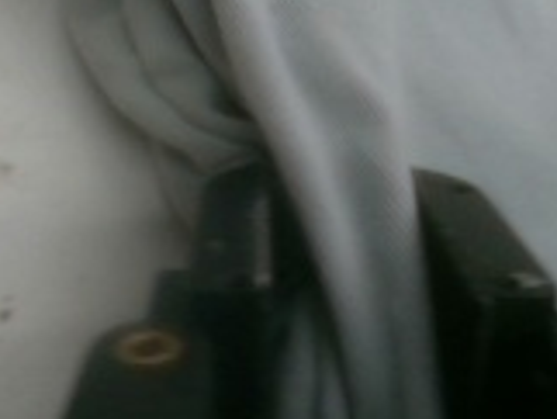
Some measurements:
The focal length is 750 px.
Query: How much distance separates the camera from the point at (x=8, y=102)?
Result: The photo places the point at (x=8, y=102) at a depth of 11.5 centimetres.
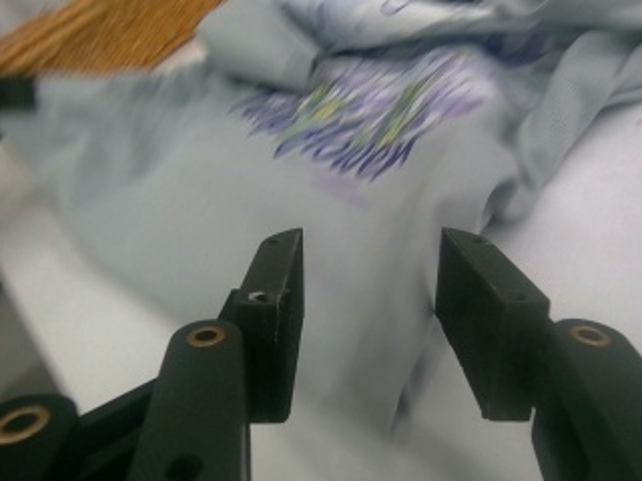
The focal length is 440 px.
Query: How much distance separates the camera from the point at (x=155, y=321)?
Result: The photo places the point at (x=155, y=321) at a depth of 19.8 centimetres.
